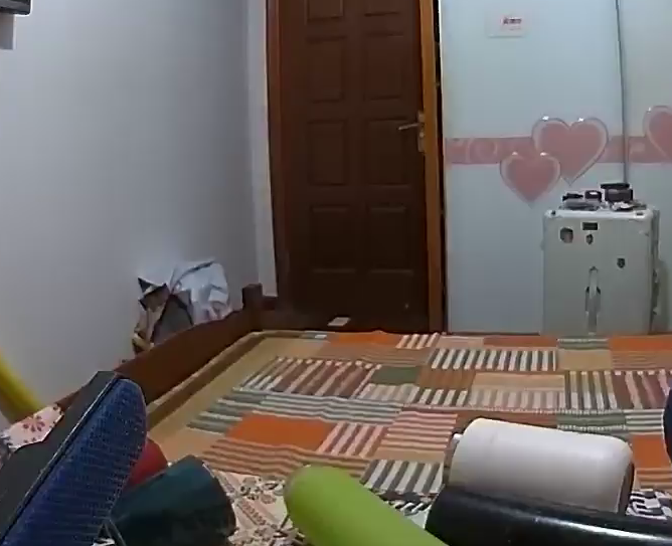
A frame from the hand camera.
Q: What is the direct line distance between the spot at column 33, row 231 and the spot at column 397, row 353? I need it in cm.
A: 110.1
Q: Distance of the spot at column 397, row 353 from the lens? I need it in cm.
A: 148.2
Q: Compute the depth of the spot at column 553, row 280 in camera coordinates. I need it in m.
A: 1.942
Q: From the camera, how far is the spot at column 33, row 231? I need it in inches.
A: 66.3
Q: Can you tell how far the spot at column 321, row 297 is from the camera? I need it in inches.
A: 127.5
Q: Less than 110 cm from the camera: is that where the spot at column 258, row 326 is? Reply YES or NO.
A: NO
